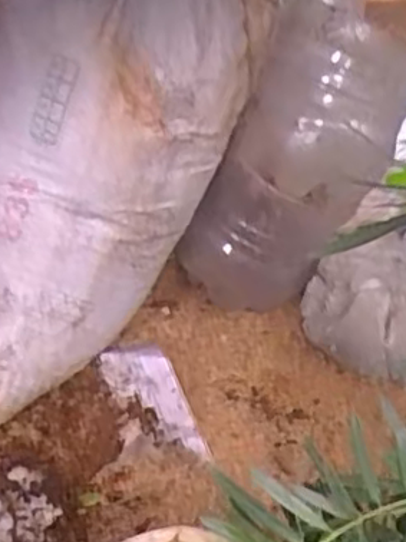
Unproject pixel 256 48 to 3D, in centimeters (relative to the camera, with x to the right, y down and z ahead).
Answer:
(6.5, -27.3, 104.4)

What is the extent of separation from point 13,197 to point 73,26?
0.707ft

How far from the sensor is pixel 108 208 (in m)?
1.039

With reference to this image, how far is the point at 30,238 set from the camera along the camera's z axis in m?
1.040

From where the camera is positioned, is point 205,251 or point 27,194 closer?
point 27,194

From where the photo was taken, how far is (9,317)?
105.6 centimetres

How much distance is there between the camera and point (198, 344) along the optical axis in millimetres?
1267

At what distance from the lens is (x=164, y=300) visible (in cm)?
133.3

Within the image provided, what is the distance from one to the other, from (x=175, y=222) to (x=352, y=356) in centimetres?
33.8

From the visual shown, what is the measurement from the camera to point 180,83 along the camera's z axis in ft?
3.221

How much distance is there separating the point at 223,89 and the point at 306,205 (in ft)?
0.839

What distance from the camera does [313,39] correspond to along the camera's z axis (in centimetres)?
107.2

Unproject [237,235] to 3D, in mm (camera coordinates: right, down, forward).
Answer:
(51, -51, 1234)

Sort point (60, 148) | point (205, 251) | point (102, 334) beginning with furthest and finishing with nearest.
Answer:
point (205, 251) > point (102, 334) > point (60, 148)

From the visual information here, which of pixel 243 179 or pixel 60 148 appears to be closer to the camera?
pixel 60 148

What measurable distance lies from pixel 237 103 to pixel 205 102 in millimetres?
82

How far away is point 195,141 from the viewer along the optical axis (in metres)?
1.052

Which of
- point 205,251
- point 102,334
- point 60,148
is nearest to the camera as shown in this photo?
point 60,148

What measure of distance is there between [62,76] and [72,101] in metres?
0.030

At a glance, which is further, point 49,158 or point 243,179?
point 243,179

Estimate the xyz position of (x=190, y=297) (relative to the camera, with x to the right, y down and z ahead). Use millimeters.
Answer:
(-21, 44, 1336)

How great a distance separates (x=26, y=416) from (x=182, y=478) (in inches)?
9.62

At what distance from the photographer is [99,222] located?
1.049 m
